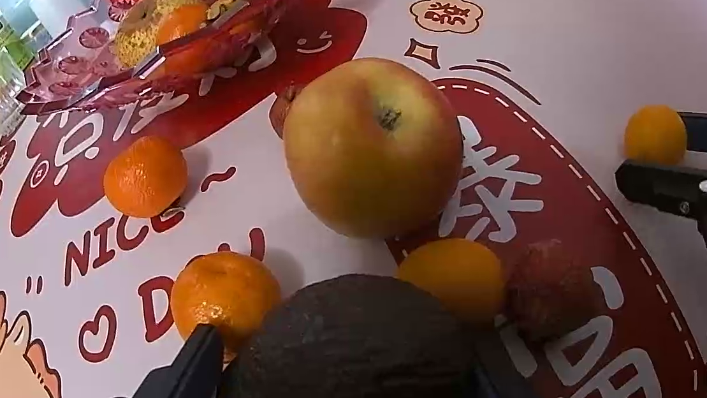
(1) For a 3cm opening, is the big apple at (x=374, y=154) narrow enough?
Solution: no
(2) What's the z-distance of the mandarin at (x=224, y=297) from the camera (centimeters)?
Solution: 12.6cm
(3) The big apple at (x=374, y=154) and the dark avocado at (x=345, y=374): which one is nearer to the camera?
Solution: the dark avocado
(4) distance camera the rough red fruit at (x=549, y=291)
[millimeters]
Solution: 103mm
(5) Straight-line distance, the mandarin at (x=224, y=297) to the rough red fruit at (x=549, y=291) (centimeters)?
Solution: 10.3cm
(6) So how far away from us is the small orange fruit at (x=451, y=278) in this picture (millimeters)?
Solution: 116mm
